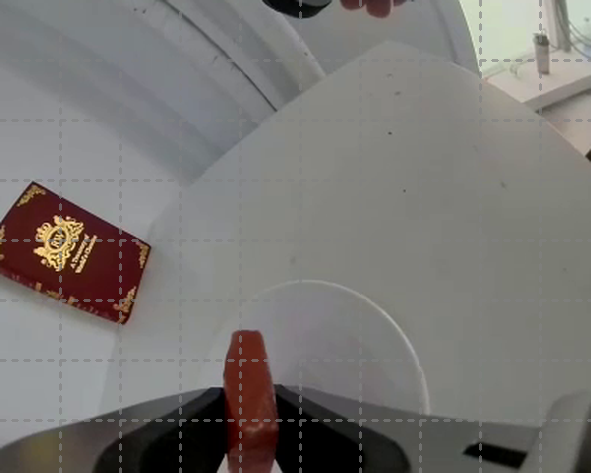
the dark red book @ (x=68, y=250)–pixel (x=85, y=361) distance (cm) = 19.5
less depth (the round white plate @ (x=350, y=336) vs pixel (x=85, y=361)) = round white plate @ (x=350, y=336)
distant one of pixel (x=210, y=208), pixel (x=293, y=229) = pixel (x=210, y=208)
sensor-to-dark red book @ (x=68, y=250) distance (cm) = 26.0
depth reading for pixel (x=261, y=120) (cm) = 69.2
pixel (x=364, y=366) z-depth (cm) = 10.8
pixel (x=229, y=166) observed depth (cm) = 35.8
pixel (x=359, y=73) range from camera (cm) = 27.4
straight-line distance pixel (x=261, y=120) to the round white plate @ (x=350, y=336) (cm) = 72.2
